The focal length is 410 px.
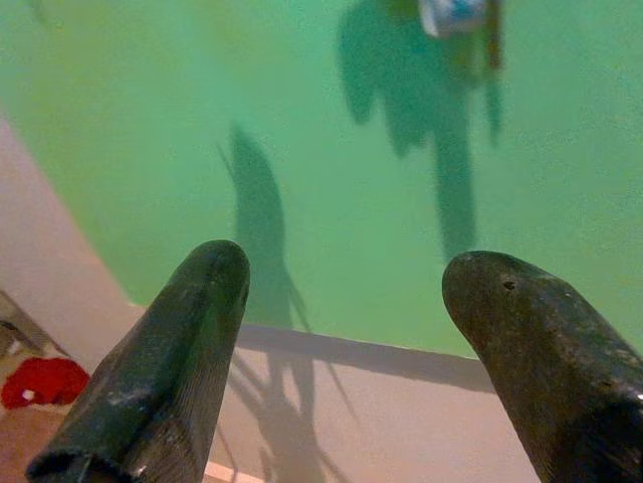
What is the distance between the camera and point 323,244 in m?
0.24

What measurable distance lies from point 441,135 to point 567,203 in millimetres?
61

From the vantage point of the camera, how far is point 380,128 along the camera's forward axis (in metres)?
0.18

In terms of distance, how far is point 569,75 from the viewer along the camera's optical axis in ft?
0.48

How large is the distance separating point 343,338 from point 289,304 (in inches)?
1.82

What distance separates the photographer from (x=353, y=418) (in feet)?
1.32

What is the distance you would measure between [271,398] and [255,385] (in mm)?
24

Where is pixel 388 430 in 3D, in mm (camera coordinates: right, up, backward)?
(64, -185, -392)

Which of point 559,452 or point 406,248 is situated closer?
point 559,452

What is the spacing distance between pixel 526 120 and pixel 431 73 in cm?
4.2

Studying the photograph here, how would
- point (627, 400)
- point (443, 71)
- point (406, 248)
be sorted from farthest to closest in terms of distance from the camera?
point (406, 248), point (443, 71), point (627, 400)

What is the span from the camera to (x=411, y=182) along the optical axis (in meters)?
0.20

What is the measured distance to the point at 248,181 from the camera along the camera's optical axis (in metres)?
0.23

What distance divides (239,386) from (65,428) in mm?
425

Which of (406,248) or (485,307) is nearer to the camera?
(485,307)

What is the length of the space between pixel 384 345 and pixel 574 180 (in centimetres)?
17.8

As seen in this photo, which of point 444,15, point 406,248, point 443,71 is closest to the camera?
point 444,15

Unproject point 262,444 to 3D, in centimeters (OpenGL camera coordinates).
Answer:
(-8.1, -27.5, -54.1)

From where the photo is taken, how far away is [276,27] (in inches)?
6.85

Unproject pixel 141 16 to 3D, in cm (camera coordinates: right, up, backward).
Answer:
(-8.7, 10.7, -19.3)

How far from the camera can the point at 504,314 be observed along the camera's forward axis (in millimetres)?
78

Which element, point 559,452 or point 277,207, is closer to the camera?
point 559,452

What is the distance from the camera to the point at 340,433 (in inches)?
17.08
